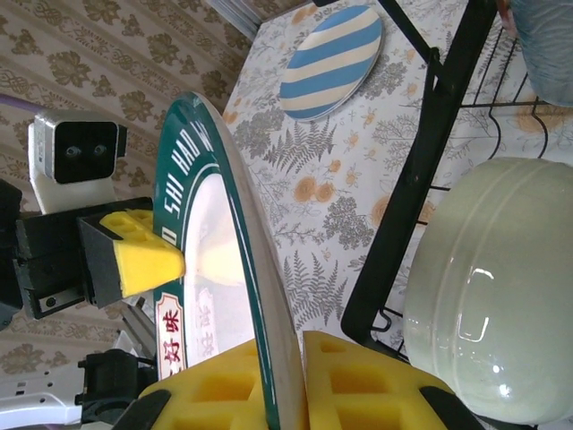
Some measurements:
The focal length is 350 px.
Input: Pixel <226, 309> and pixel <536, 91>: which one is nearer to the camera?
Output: pixel <226, 309>
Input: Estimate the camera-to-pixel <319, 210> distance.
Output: 47.6 cm
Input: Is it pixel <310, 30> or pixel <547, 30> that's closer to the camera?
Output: pixel <547, 30>
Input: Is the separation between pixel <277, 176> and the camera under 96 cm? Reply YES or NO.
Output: YES
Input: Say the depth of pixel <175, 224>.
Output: 19.8 cm
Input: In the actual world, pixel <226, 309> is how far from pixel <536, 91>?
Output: 31.3 cm
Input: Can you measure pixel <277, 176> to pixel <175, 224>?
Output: 38.0 cm
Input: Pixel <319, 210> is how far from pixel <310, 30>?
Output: 38.5 cm
